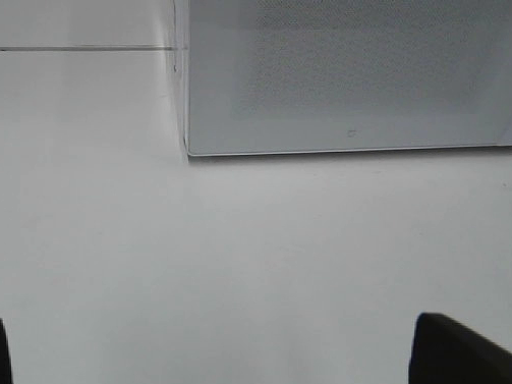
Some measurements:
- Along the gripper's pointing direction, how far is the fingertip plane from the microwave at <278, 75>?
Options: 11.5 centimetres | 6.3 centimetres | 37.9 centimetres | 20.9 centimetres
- 37.9 centimetres
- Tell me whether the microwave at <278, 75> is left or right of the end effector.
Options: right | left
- right
